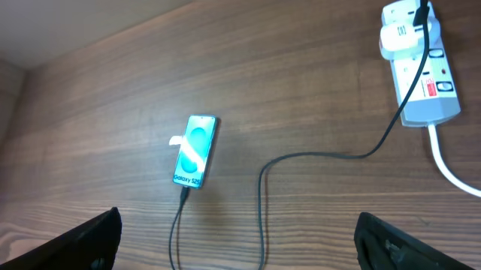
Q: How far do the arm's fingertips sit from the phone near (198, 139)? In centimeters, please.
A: approx. 40.4 cm
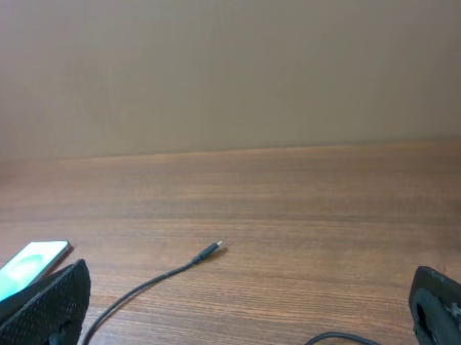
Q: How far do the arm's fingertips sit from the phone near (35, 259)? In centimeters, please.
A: approx. 44.0 cm
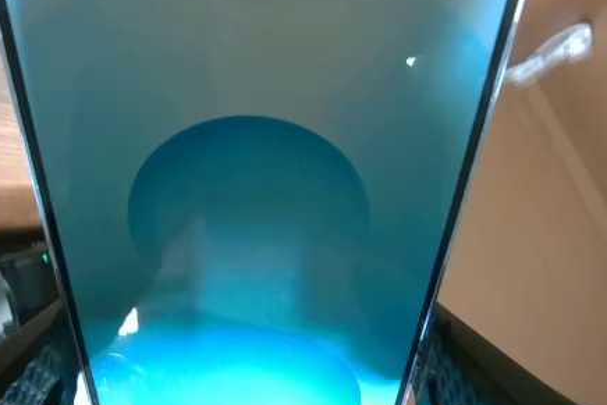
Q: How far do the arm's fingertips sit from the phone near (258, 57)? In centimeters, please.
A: approx. 5.8 cm
